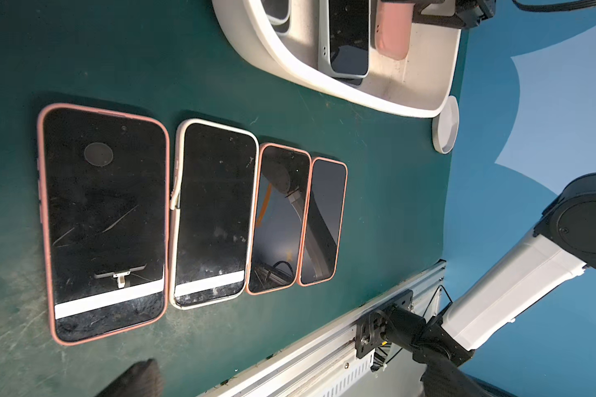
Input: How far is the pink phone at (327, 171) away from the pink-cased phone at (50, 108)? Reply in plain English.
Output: I get 262mm.
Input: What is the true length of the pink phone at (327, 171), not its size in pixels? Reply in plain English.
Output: Probably 152mm.
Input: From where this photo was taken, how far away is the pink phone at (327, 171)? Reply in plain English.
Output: Looks like 347mm.
